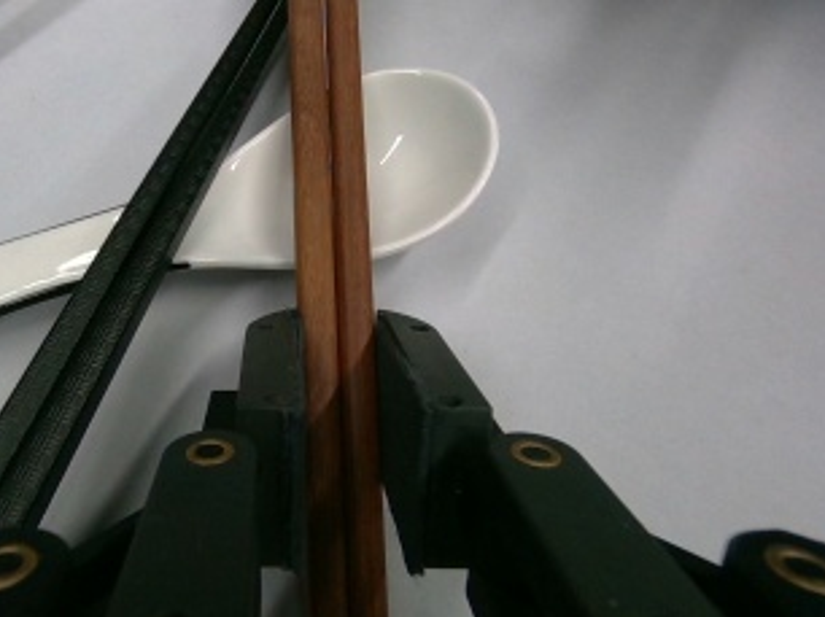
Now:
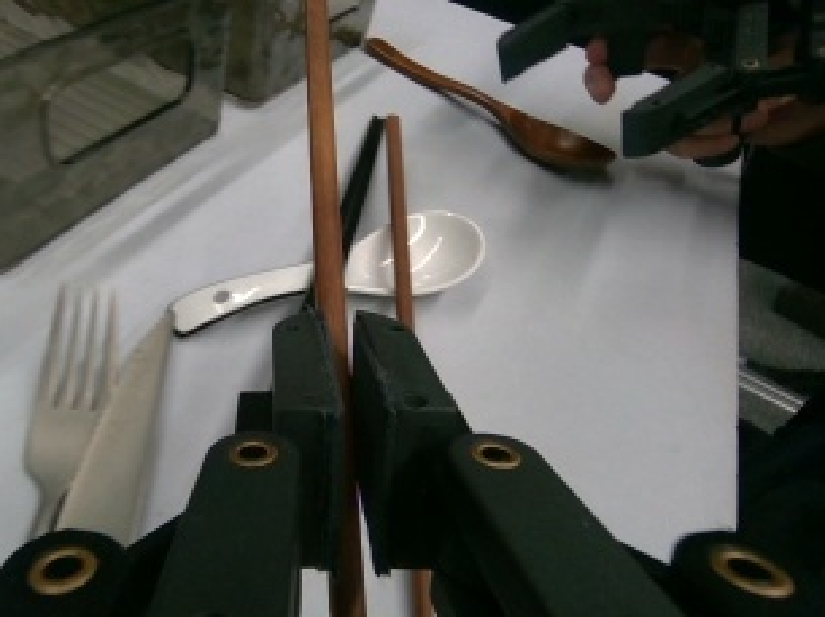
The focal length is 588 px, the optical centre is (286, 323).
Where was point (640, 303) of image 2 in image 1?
[811, 230]
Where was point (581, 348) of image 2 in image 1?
[677, 347]
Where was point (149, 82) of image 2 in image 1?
out of view
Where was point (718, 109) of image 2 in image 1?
out of view
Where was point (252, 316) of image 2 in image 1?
[10, 326]
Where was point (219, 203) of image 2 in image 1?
[2, 81]
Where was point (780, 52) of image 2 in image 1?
out of view
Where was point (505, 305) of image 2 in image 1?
[533, 259]
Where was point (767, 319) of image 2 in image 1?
out of view
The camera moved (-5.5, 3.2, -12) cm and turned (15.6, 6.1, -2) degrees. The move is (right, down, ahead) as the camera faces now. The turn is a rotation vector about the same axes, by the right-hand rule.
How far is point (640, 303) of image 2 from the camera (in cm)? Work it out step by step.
Match in image 1: (811, 230)
Lens distortion: small
Without the rotation = (811, 230) rotated by (-15.6, -6.1, 2) degrees = (707, 408)
Disparity in y = 408 - 303 = 105 px
Pixels from centre = 408 - 323 = 85 px
Depth = (focal length * move down - pixels from centre * move ahead) / disparity = (588 * 3.2 - 85 * (-12)) / 105 = (1881.6 - (-1020)) / 105 = 2901.6 / 105 = 27.6 cm
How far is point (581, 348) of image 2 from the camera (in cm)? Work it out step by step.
Match in image 1: (677, 347)
Lens distortion: small
Without the rotation = (677, 347) rotated by (-15.6, -6.1, 2) degrees = (605, 519)
Disparity in y = 519 - 348 = 171 px
Pixels from centre = 519 - 323 = 196 px
Depth = (focal length * move down - pixels from centre * move ahead) / disparity = (588 * 3.2 - 196 * (-12)) / 171 = (1881.6 - (-2352)) / 171 = 4233.6 / 171 = 24.8 cm
